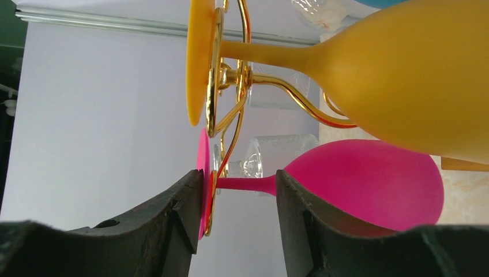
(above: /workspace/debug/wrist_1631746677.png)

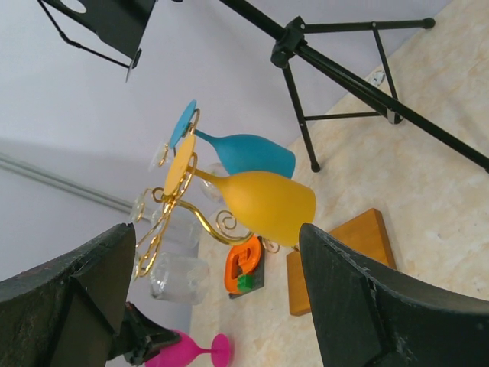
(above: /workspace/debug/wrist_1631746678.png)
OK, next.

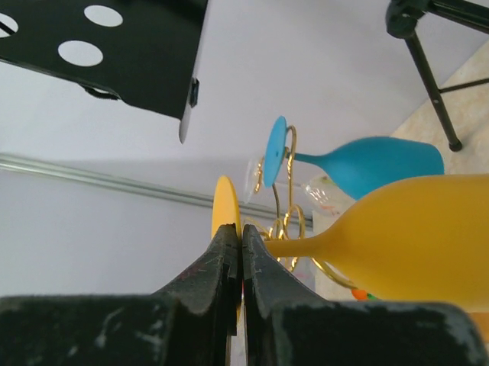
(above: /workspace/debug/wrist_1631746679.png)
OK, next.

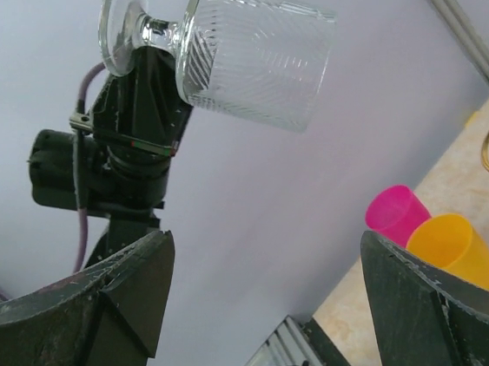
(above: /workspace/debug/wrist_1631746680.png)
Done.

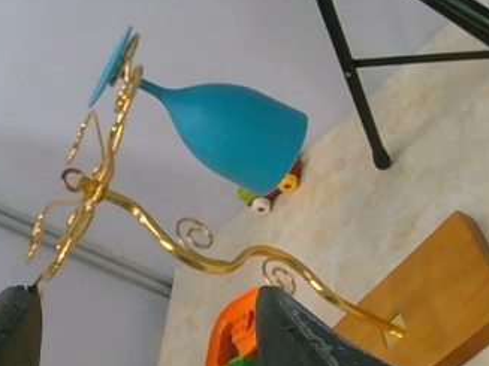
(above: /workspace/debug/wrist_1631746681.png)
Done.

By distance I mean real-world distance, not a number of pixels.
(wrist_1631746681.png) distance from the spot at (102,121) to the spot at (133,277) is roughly 372 millimeters
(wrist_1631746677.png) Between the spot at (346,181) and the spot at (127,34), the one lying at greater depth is the spot at (127,34).
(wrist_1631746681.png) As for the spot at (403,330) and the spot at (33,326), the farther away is the spot at (403,330).
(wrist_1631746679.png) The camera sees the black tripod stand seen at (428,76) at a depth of 392 millimeters.
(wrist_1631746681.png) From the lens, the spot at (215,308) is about 982 millimeters away.
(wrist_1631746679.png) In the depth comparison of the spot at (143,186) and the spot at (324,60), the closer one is the spot at (324,60).
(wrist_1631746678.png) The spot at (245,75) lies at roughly 729 millimeters from the camera.
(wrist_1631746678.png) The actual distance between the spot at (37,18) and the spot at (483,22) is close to 789 millimeters.
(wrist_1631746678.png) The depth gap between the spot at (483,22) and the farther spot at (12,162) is 370 millimeters.
